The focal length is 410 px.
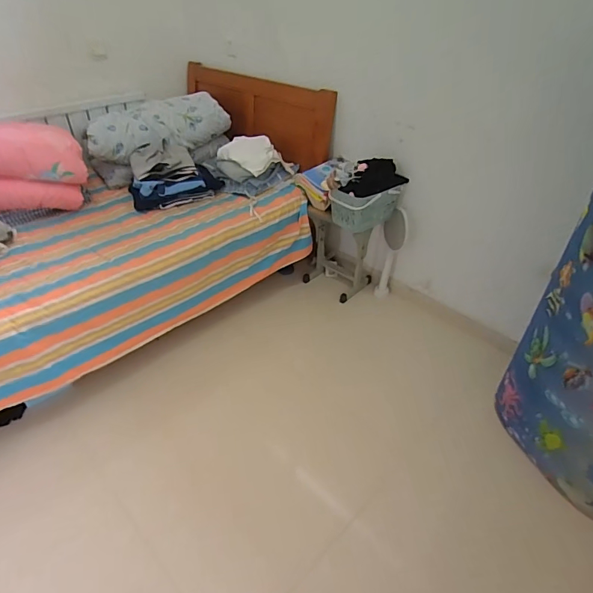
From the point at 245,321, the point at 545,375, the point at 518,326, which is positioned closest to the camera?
the point at 545,375

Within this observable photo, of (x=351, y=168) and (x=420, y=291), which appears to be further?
(x=420, y=291)

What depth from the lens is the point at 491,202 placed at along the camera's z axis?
5.614ft

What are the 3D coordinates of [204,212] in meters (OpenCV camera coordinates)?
(-0.477, -0.433, 2.141)

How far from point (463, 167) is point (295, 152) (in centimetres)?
98.2

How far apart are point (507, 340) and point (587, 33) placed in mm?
1231

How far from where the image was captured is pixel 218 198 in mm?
2246

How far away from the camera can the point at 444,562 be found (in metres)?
1.512

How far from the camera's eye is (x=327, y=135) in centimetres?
215.1

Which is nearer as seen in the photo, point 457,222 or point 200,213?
point 457,222

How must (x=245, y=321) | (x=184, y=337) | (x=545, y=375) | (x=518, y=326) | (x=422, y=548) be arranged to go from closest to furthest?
(x=545, y=375) < (x=422, y=548) < (x=518, y=326) < (x=184, y=337) < (x=245, y=321)

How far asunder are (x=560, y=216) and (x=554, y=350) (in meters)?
0.497

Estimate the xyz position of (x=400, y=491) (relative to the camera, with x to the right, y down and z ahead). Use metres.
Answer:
(0.425, 0.799, 1.696)

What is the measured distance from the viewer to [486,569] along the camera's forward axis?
1.447 meters

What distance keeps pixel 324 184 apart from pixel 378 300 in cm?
80.6

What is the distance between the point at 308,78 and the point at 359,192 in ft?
2.387

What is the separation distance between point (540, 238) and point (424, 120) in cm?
65.5

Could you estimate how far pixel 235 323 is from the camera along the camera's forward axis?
2306mm

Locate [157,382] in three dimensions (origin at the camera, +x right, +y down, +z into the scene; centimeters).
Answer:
(-68.5, 42.7, 204.8)

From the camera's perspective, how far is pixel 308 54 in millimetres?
2025

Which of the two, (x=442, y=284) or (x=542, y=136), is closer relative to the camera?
(x=542, y=136)

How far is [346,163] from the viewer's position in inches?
75.32

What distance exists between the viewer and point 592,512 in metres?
1.389
